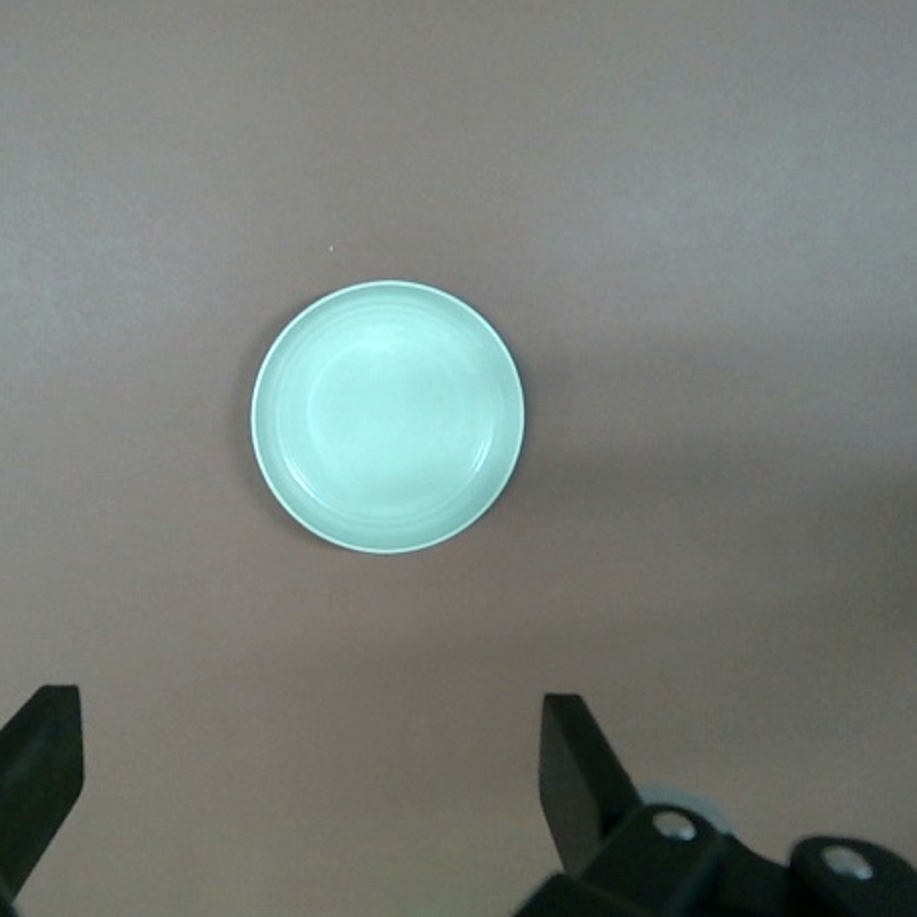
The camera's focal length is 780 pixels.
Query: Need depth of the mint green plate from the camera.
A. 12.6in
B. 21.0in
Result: B
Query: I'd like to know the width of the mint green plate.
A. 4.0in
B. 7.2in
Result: B
